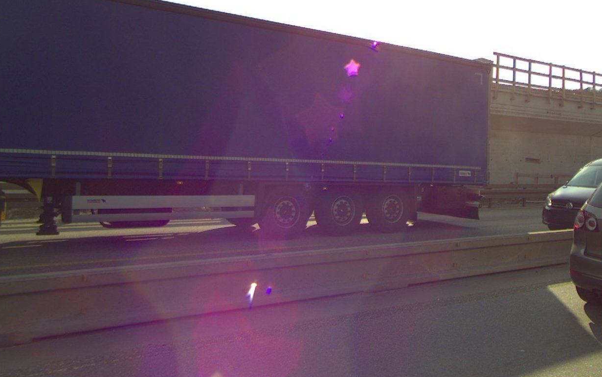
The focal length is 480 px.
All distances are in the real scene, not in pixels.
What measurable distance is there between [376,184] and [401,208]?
0.78m

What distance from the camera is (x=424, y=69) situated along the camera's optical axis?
1076cm

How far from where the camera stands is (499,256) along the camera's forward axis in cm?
688

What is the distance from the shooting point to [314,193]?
10083mm

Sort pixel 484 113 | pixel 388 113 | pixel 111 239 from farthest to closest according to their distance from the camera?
pixel 484 113 → pixel 388 113 → pixel 111 239

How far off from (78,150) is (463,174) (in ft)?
27.6

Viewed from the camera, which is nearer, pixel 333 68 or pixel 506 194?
pixel 333 68

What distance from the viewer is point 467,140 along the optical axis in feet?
38.0

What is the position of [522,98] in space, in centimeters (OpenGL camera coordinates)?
(1081, 420, -2292)

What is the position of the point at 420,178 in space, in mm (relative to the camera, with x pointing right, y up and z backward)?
(2748, 223, -10920)

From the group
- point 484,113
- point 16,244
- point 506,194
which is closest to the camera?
point 16,244

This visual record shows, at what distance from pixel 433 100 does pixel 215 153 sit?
534 cm

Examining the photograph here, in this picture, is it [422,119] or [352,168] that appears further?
[422,119]

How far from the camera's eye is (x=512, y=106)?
2265 cm

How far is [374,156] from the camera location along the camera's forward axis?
10.3m

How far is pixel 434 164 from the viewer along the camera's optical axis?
36.5 feet

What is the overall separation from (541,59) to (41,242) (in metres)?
23.5

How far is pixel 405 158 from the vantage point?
1066 centimetres

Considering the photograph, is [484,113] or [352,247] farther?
[484,113]

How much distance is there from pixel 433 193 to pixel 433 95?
2.26m

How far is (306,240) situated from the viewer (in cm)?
908

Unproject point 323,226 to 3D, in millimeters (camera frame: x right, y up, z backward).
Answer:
(497, -826, -10830)

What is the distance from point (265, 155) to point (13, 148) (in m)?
4.01
